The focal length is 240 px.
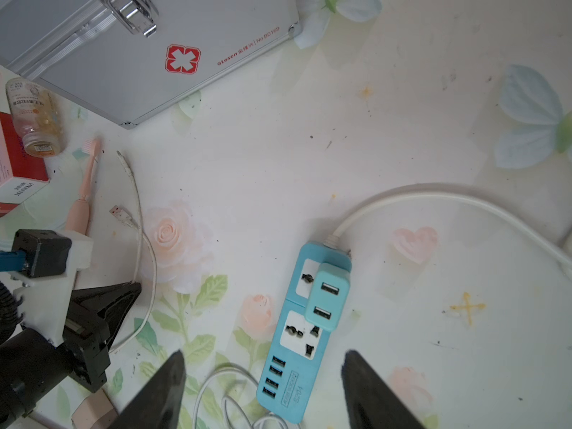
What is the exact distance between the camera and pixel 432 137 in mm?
246

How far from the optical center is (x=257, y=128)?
0.283 m

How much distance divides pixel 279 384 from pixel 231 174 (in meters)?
0.217

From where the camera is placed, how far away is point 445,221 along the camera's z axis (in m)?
0.239

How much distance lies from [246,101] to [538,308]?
0.336 m

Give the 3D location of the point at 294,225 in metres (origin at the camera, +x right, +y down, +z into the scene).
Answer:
(0.007, 0.012, 0.268)

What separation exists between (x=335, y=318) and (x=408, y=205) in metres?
0.132

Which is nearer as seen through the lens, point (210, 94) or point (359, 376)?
point (359, 376)

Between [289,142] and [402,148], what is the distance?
11.4cm

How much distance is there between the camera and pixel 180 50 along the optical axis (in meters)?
0.240

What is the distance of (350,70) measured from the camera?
265 mm

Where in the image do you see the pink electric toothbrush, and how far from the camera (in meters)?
(84, 185), 0.316 meters

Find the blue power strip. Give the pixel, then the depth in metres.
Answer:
(284, 393), 0.229 metres

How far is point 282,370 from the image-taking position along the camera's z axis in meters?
0.230

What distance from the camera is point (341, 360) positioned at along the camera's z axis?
0.819 feet

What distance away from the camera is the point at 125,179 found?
12.64 inches

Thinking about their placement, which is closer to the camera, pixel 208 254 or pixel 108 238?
pixel 208 254

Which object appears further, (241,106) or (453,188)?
(241,106)

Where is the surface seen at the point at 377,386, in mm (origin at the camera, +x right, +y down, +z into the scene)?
(28, 49, 75)
